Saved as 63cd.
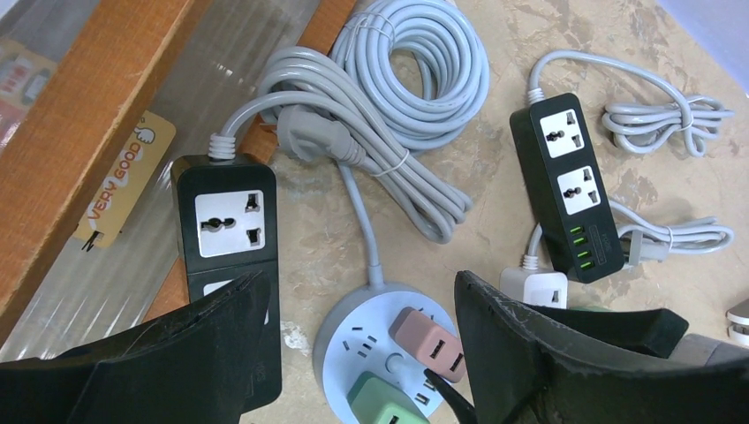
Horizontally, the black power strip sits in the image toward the right.
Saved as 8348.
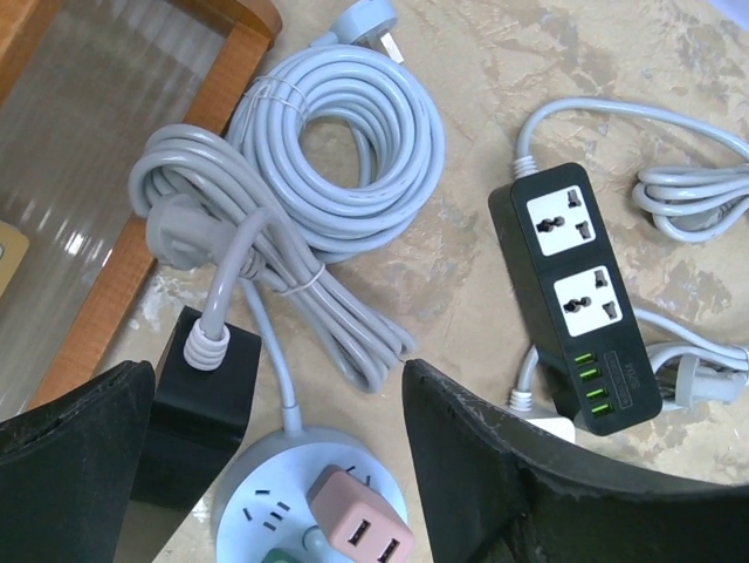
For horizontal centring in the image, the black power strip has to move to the left.
